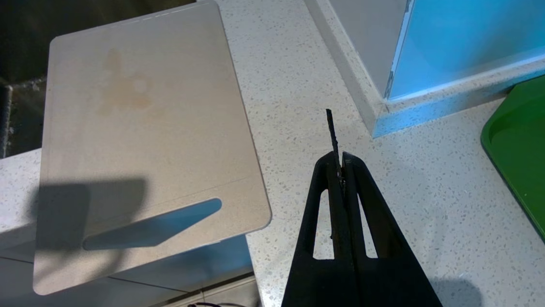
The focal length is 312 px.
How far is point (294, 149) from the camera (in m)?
0.371
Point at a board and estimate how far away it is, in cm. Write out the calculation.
Pixel: (140, 133)
Edge pixels: (40, 168), (246, 115)
Size in the image = √((246 - 40)² + (168 - 115)²) = 213 px
Actual size ≈ 25.0 cm
Distance from the camera = focal length · actual size / size in the image = 312 · 25.0 / 213 = 36.6 cm
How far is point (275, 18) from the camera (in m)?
0.483
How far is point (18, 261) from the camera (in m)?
0.416
